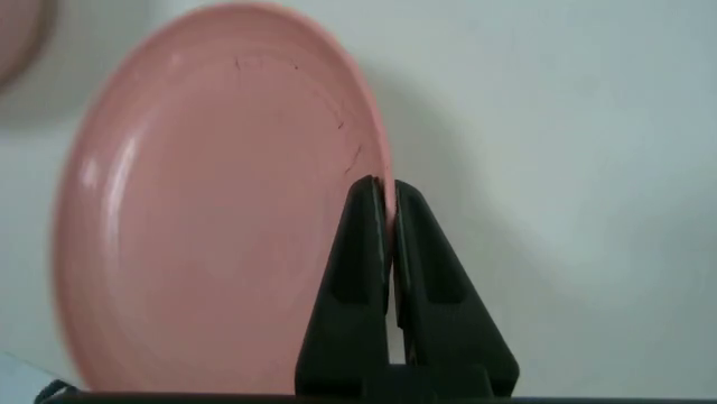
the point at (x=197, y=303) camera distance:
18.4 cm
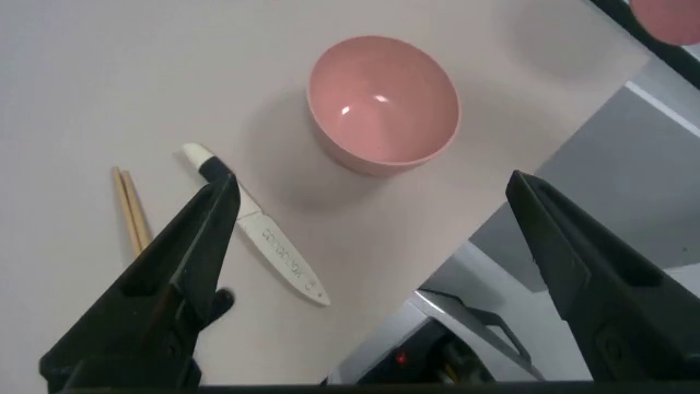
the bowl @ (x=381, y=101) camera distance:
38.5 cm
